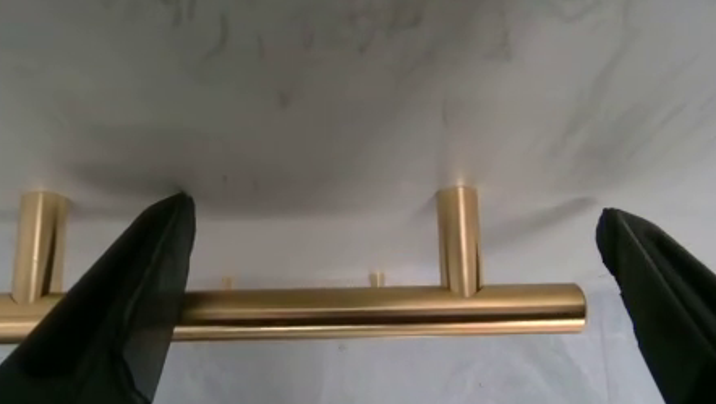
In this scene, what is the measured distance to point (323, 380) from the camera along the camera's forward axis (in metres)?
0.49

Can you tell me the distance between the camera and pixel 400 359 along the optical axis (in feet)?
1.64

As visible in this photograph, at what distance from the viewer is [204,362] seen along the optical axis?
493mm

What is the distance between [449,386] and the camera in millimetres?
496

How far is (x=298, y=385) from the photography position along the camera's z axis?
1.609ft

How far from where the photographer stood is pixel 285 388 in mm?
489

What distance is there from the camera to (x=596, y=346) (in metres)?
0.51

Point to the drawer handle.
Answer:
[331,310]
